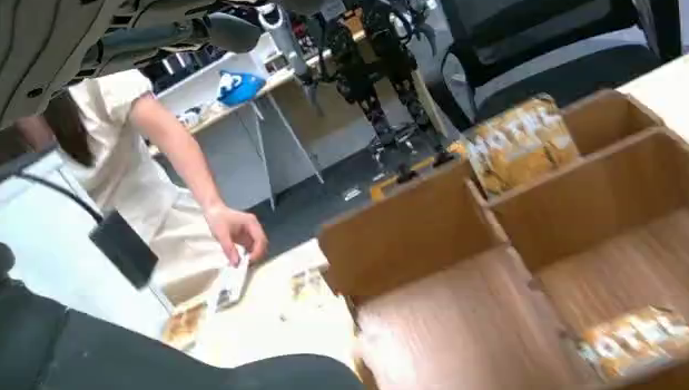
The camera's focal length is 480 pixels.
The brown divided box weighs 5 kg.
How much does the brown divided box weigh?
5 kg
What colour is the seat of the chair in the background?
Black
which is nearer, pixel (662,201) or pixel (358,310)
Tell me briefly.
Pretty sure it's pixel (662,201).
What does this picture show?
A person in a light-coloured outfit reaches over a table beside a brown divided box holding orange and white packets, with dark robotic parts and a black chair nearby.
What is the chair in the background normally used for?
Sitting on
